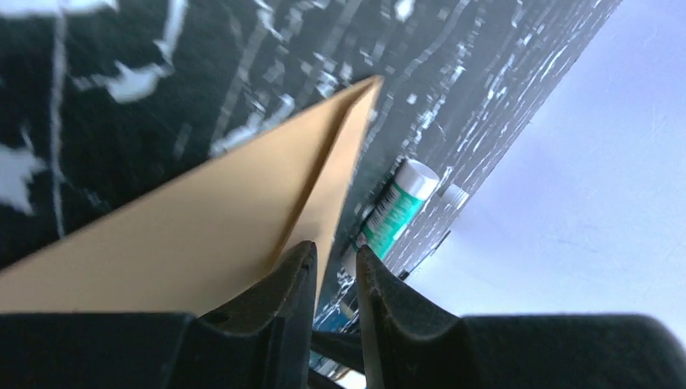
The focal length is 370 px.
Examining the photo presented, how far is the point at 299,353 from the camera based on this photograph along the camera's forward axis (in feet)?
0.33

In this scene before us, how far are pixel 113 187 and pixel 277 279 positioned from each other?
0.162ft

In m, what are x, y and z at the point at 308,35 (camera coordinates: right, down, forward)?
(-0.007, -0.032, 0.074)

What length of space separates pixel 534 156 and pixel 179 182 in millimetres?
721

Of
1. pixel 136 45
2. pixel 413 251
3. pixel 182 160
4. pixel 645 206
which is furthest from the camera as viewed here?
pixel 645 206

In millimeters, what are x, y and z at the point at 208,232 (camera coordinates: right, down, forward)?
(-34, 9, 90)

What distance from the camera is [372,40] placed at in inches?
3.68

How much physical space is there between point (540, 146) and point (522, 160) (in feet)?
0.13

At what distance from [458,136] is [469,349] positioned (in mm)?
234

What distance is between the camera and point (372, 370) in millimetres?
86

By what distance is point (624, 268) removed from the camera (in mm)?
643

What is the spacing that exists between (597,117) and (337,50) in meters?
0.68

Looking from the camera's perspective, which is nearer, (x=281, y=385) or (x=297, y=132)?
(x=281, y=385)

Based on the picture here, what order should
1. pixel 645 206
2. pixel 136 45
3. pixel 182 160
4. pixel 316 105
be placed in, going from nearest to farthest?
1. pixel 136 45
2. pixel 182 160
3. pixel 316 105
4. pixel 645 206

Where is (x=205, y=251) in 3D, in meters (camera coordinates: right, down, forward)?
(-0.036, 0.015, 0.095)

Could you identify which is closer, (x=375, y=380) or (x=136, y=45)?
(x=136, y=45)

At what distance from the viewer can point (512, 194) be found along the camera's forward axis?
720 millimetres

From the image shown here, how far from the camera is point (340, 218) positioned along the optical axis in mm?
168

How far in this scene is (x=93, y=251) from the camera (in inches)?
2.59

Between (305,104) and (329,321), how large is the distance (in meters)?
0.29

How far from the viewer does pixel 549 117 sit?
0.64m

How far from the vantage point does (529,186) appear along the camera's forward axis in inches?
27.43

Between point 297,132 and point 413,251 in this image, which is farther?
point 413,251
